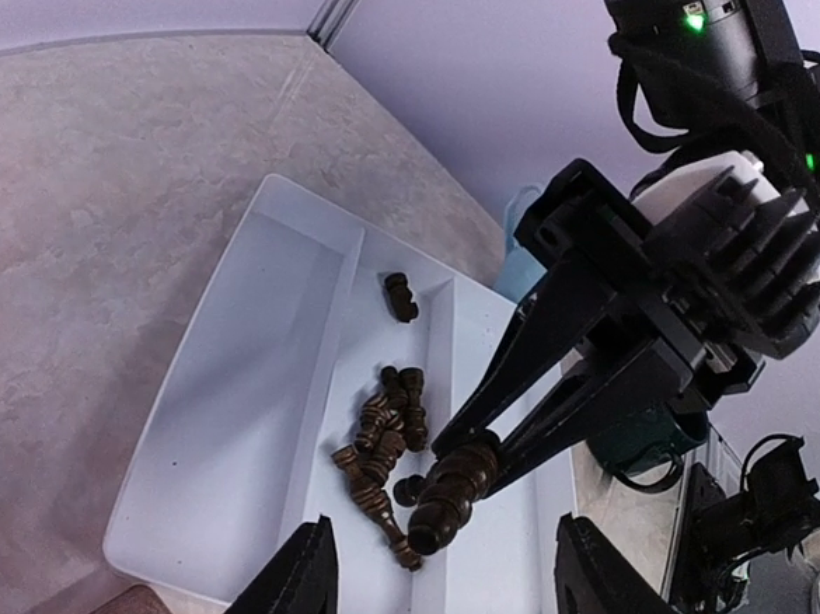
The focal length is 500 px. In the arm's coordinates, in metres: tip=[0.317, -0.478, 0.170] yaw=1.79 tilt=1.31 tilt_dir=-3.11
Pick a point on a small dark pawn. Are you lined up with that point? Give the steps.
Small dark pawn: at (404, 310)
Spot straight below the gripper: (248, 612)
Error right in the image ~ 0.069 m
Error up in the image ~ 0.219 m
Image right, in the arm's axes = (cos(yaw), sin(yaw)) = (cos(1.79), sin(1.79)) = (-0.217, 0.976)
Image up, in the arm's axes = (-sin(yaw), cos(yaw)) = (-0.976, -0.217)
Move = error right * image right + error up * image up = 0.069 * (-0.217, 0.976) + 0.219 * (-0.976, -0.217) = (-0.229, 0.020) m
Goal = tip + move = (0.317, -0.478) + (-0.229, 0.020) = (0.088, -0.458) m
Length of the move = sqrt((-0.229)**2 + 0.020**2) = 0.230 m
Lined up (within 0.02 m)? 0.230 >= 0.02, so no
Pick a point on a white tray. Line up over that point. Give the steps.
White tray: at (292, 335)
Spot straight below the gripper: (248, 612)
Error right in the image ~ -0.005 m (as if seen from straight overhead; perspective puts the point's pixel right of the landing spot)
Error up in the image ~ 0.166 m
Image right, in the arm's axes = (cos(yaw), sin(yaw)) = (cos(1.79), sin(1.79)) = (-0.217, 0.976)
Image up, in the arm's axes = (-sin(yaw), cos(yaw)) = (-0.976, -0.217)
Move = error right * image right + error up * image up = -0.005 * (-0.217, 0.976) + 0.166 * (-0.976, -0.217) = (-0.161, -0.041) m
Goal = tip + move = (0.317, -0.478) + (-0.161, -0.041) = (0.156, -0.519) m
Length of the move = sqrt((-0.161)**2 + (-0.041)**2) = 0.166 m
Lined up before the move (within 0.02 m)? 0.166 >= 0.02, so no
